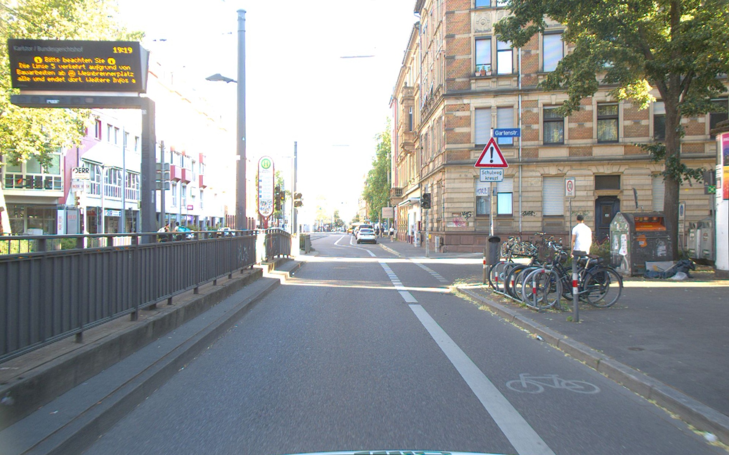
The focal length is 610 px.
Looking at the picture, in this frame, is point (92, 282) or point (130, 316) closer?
point (92, 282)

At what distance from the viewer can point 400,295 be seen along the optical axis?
1423 centimetres

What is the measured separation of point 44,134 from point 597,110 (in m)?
29.3

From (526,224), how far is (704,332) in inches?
1005

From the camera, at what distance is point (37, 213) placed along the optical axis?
43.8 metres

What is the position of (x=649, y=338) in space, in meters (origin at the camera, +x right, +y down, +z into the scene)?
(3.51, 1.39, 7.74)

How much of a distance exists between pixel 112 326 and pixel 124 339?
50 cm

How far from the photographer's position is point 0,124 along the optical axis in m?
33.7

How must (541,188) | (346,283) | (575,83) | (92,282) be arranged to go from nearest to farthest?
1. (92,282)
2. (346,283)
3. (575,83)
4. (541,188)

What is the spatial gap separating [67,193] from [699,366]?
43.1m

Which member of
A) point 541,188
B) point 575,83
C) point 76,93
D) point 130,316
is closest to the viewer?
point 130,316

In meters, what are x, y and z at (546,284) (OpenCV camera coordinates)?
(3.24, 1.06, 11.27)

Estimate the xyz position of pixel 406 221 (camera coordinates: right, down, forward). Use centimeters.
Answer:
(347, -23, 5932)

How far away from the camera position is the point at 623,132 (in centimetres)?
3212

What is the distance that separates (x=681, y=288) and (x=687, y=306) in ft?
11.6

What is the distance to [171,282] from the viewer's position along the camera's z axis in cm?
836

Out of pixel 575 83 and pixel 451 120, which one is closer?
pixel 575 83

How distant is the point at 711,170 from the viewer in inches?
732

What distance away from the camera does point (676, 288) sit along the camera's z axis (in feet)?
45.9

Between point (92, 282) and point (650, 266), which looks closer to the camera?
point (92, 282)

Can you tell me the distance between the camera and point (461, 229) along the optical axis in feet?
112

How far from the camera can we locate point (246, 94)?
15478mm

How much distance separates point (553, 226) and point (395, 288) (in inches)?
772
